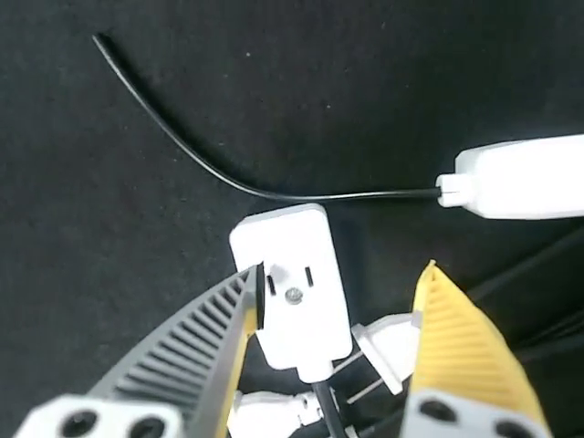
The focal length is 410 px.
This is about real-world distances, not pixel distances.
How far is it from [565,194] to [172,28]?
4.72 inches

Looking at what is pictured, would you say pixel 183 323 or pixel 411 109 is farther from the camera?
pixel 411 109

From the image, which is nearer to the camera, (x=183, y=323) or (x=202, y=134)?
(x=183, y=323)

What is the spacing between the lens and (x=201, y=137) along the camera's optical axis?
13.4 cm

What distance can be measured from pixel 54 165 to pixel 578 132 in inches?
6.56

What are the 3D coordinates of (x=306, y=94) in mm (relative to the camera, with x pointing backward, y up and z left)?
(-129, 37, -7)

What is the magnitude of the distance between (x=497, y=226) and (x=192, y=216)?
99 mm

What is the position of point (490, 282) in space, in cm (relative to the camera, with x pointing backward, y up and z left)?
(-13.6, -2.2, -6.8)

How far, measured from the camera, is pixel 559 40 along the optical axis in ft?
0.40

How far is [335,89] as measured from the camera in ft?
0.42

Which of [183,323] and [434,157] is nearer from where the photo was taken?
[183,323]

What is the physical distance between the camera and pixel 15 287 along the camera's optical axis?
14.8 centimetres

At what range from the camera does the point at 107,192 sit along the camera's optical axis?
139 millimetres

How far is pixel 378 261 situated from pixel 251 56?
77 millimetres

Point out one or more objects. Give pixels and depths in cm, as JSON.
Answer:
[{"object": "white outlet socket", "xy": [297, 297], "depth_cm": 12.2}]

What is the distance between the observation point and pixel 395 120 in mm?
129

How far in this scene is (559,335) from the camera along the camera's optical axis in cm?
13.9

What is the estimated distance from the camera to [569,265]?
0.13m
